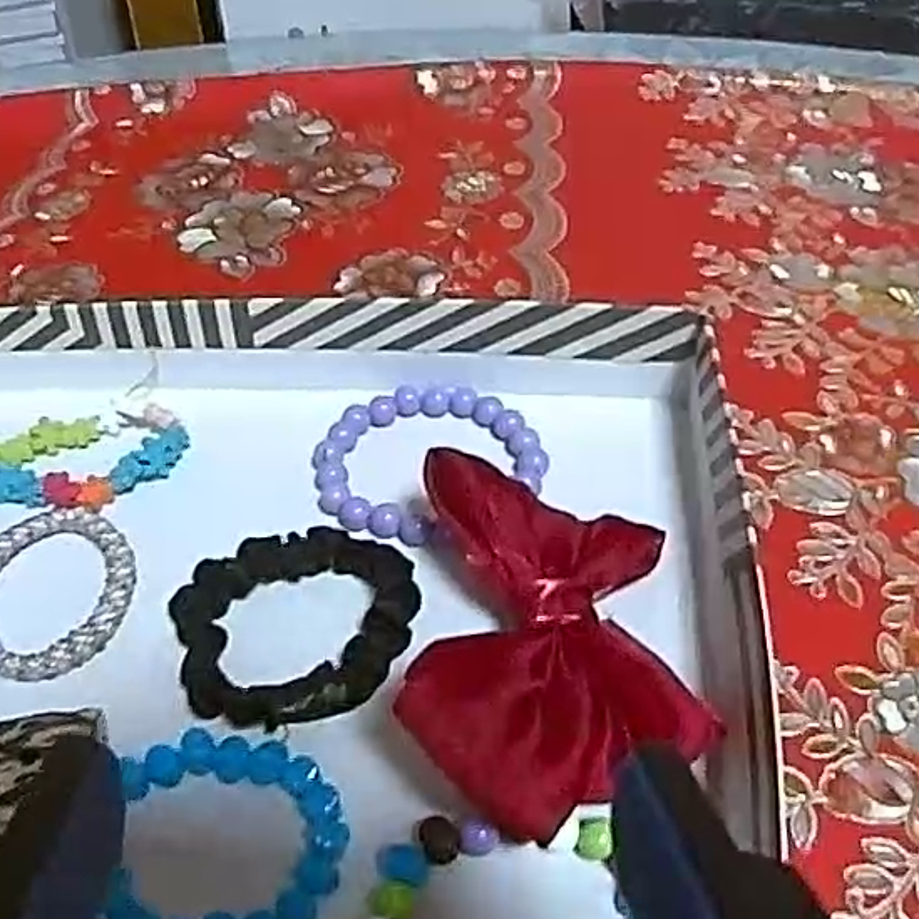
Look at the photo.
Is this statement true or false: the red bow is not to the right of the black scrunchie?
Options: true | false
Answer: false
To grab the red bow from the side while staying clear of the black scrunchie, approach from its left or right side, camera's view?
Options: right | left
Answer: right
